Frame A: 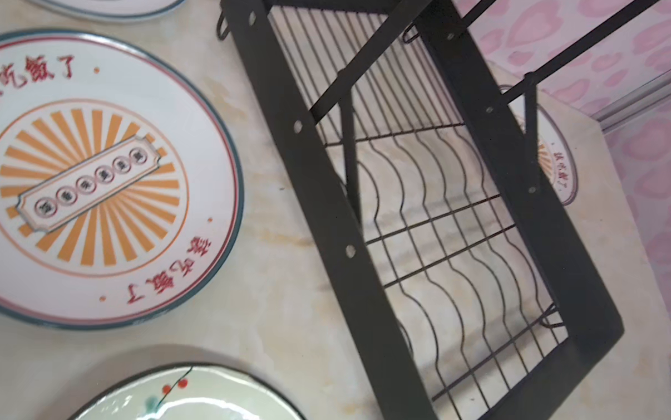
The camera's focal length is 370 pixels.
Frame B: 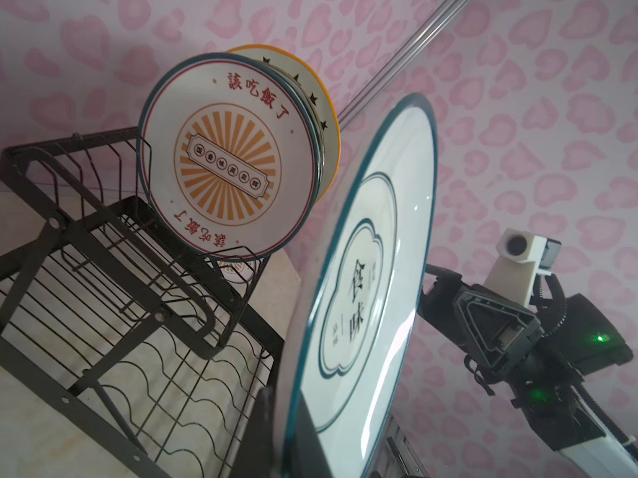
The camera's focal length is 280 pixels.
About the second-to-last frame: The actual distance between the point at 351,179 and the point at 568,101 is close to 70.5 centimetres.
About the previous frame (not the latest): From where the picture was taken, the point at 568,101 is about 81.1 centimetres away.
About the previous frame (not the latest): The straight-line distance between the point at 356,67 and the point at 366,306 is 14.6 centimetres.
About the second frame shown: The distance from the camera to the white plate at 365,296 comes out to 15.8 centimetres.
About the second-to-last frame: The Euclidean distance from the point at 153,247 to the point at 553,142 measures 60.8 centimetres.
